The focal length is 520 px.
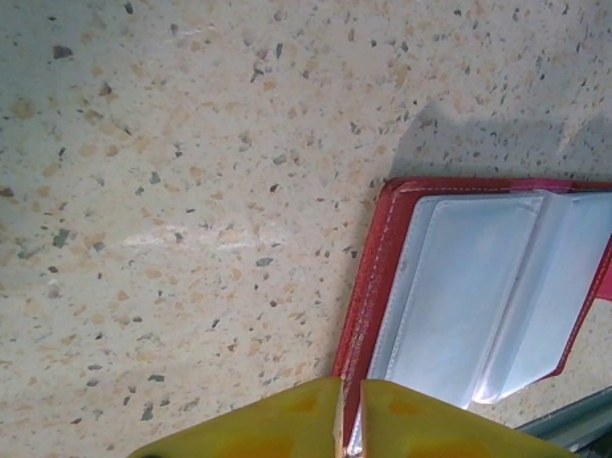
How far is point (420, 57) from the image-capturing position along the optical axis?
131 millimetres

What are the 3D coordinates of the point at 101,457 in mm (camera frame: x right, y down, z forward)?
(-50, 56, 131)

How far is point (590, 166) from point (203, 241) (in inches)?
6.45

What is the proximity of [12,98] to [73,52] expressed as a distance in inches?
0.50

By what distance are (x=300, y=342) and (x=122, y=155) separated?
7.7 cm

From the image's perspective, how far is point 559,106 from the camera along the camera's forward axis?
0.173 meters

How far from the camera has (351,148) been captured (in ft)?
0.433

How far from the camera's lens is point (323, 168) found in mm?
130

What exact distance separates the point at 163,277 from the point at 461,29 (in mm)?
99

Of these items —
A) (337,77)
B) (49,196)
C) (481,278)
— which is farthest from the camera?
(481,278)

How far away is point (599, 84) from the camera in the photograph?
0.181 metres

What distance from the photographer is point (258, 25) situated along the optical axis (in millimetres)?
105

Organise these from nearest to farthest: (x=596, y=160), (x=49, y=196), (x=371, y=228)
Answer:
(x=49, y=196) < (x=371, y=228) < (x=596, y=160)

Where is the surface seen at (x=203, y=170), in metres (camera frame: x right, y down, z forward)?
(-0.022, -0.013, 0.113)

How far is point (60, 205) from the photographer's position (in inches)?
3.96

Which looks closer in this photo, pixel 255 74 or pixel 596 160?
pixel 255 74

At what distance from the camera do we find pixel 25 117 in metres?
0.091

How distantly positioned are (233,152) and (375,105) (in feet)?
0.130

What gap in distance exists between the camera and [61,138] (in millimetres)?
96

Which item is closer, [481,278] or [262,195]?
[262,195]

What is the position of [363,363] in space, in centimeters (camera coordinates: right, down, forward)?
(1.8, 4.1, 15.9)

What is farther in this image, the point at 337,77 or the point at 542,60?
the point at 542,60

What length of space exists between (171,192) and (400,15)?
69 mm
